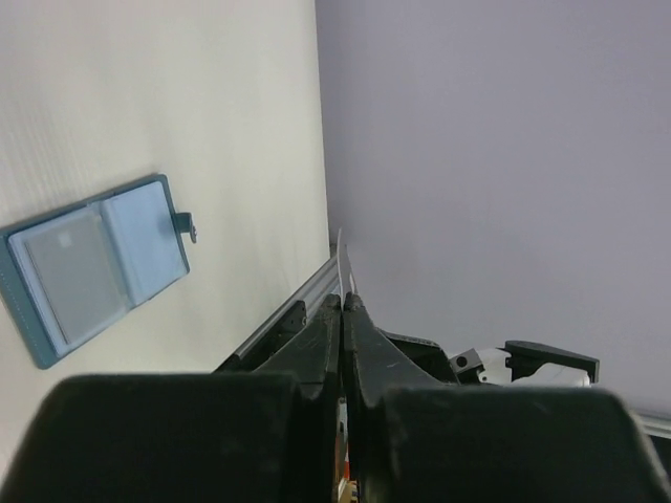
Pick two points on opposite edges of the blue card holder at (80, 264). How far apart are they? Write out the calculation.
Real size ≈ 16.6 cm
Edge pixels: (8, 306), (189, 215)
Apparent size = sqrt((189 - 8)^2 + (306 - 215)^2) = 203 px
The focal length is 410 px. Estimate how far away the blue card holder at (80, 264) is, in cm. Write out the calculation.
Depth = focal length * real size / apparent size = 410 * 16.6 / 203 = 33.5 cm
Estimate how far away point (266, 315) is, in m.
0.591
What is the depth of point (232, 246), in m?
0.496
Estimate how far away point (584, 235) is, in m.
0.686
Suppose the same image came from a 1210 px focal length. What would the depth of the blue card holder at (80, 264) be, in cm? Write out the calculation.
Depth = focal length * real size / apparent size = 1210 * 16.6 / 203 = 98.9 cm
